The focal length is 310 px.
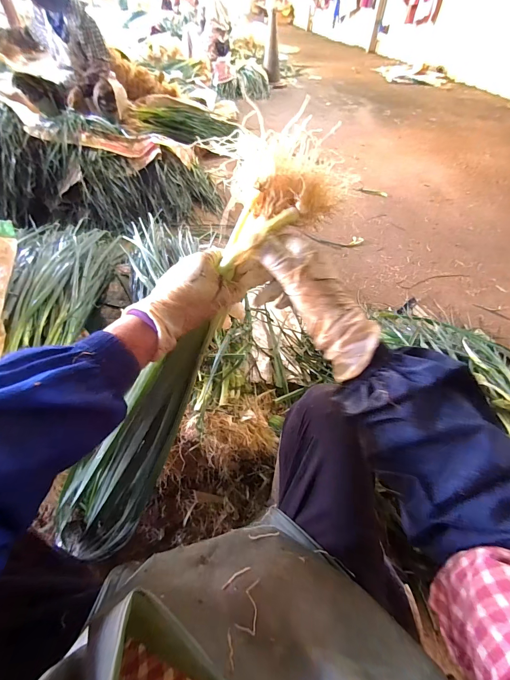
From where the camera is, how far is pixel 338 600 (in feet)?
0.718

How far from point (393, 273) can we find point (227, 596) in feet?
4.791

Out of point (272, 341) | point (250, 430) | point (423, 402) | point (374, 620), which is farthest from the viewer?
point (272, 341)

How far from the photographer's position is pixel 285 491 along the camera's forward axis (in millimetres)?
457

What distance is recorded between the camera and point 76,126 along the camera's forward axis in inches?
63.34

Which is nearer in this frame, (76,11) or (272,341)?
(272,341)

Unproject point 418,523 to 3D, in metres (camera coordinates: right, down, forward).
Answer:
(0.140, 0.157, 0.267)

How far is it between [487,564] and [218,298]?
11.49 inches

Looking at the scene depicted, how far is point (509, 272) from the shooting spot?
1.428 meters

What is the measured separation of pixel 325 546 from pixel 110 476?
12.54 inches

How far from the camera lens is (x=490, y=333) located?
1.178 metres

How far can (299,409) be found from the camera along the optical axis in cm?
48.5

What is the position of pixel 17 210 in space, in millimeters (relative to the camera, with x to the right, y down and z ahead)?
(-1174, -641, 1549)

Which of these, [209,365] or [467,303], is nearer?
[209,365]

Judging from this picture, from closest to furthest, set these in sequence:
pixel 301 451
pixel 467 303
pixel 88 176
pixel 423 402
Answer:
pixel 423 402, pixel 301 451, pixel 467 303, pixel 88 176

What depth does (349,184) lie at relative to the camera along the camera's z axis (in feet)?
6.317

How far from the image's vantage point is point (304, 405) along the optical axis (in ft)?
1.565

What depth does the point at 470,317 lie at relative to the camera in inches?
48.87

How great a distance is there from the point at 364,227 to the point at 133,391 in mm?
1651

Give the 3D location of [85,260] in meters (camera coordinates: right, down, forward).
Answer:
(-0.493, -0.230, 0.907)

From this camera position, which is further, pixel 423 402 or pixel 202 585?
pixel 423 402

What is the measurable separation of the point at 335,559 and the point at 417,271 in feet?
4.550

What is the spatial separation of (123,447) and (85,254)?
710mm
